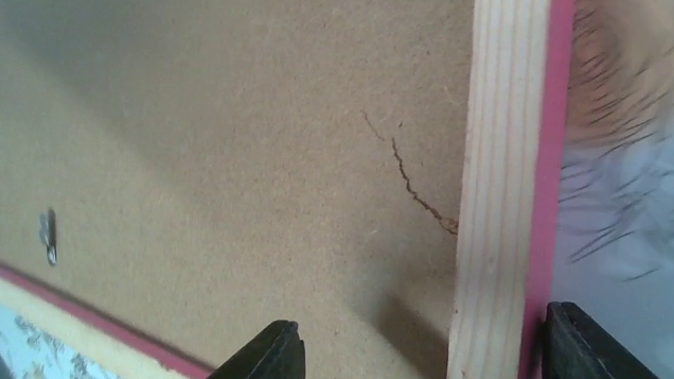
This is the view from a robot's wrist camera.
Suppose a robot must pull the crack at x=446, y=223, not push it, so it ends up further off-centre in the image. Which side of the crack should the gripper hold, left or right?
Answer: Right.
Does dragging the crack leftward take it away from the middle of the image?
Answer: No.
